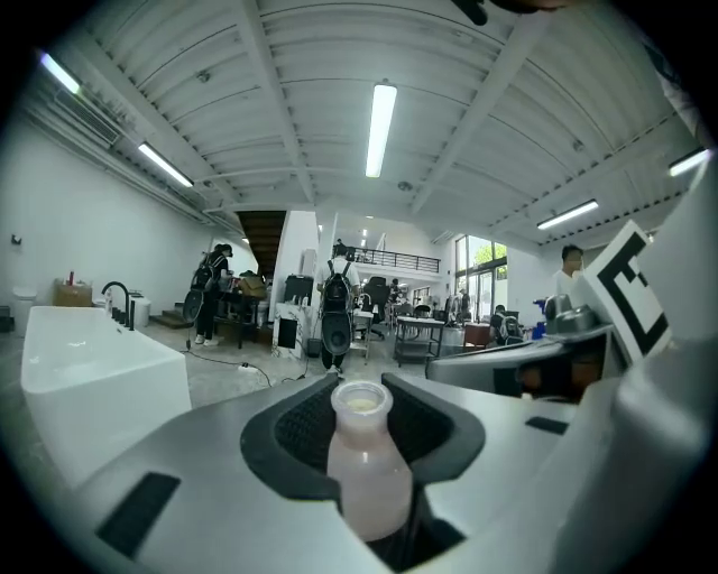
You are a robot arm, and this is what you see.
**Which is the more distant of the surface at (x=293, y=377) and the surface at (x=210, y=246)?**
surface at (x=210, y=246)

**Give an estimate of the distance between the surface at (x=293, y=377) and the surface at (x=416, y=172). Use m.**
3.39

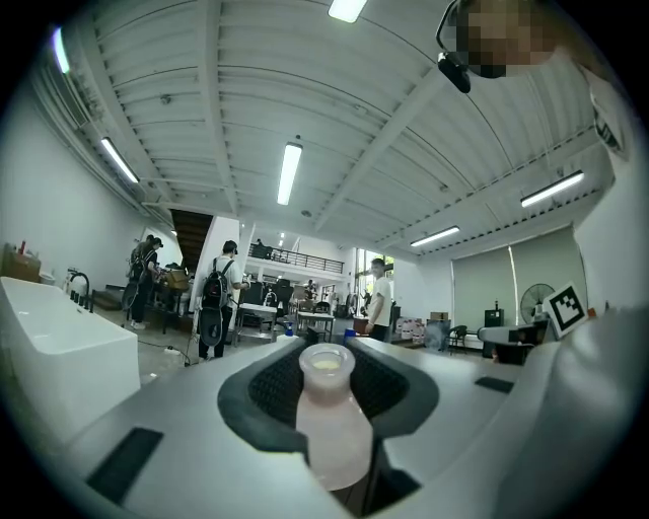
**Which is the more distant of the surface at (x=414, y=228) and the surface at (x=436, y=203)?**
surface at (x=414, y=228)

**Give an estimate of the distance between the surface at (x=436, y=203) and the surface at (x=414, y=228). Use m.**
1.01

